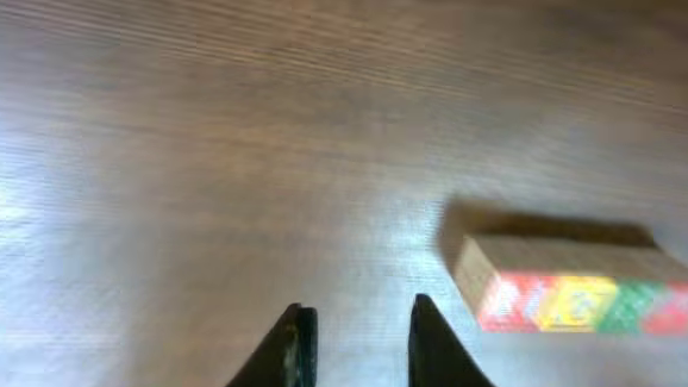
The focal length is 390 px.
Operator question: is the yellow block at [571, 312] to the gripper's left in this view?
no
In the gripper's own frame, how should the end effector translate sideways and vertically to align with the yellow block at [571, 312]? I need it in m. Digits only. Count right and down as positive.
[0.101, 0.055]
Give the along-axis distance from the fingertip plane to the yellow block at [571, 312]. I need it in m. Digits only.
0.059
